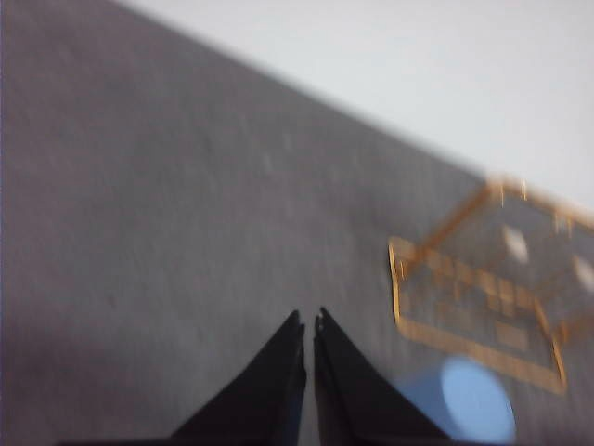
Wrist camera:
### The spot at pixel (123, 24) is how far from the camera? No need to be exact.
63 centimetres

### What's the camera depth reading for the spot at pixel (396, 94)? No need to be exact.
74 centimetres

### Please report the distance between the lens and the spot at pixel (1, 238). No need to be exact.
33 centimetres

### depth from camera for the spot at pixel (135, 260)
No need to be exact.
37 centimetres

